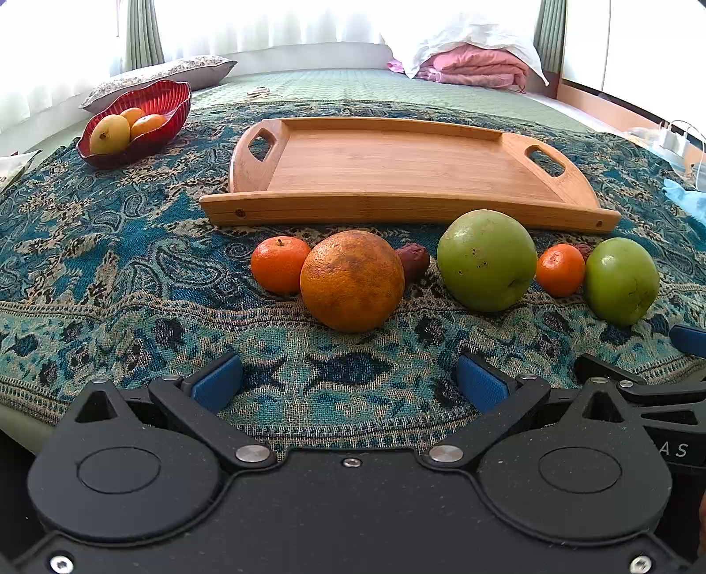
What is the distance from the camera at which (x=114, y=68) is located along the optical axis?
1057 mm

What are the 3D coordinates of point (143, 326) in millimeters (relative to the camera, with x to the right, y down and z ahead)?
(-110, 25, 148)

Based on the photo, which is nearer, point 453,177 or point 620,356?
point 620,356

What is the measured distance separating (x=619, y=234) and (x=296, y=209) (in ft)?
1.018

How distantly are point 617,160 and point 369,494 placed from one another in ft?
2.577

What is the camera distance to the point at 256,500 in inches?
1.80

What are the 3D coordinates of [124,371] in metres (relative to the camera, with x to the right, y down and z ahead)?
(-0.113, 0.046, 0.131)

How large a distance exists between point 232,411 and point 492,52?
61.60 inches

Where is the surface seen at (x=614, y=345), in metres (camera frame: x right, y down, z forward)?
(0.160, 0.041, 0.150)

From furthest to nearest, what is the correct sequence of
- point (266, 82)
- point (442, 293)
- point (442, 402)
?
1. point (266, 82)
2. point (442, 293)
3. point (442, 402)

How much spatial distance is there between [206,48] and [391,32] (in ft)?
3.126

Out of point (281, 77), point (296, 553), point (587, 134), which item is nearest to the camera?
point (296, 553)

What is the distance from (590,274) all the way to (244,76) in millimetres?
1677

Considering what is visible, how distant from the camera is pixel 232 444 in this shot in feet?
0.199

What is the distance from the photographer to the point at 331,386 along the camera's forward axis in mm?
139

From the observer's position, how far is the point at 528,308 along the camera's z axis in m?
0.175

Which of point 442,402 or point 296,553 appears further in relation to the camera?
point 442,402

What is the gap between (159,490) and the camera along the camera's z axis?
42 mm

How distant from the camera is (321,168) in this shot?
310 mm

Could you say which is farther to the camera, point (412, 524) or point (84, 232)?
point (84, 232)

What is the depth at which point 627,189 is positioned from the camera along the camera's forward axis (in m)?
0.361

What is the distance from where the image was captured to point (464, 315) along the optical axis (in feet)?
0.566

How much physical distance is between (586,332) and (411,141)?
31.2cm
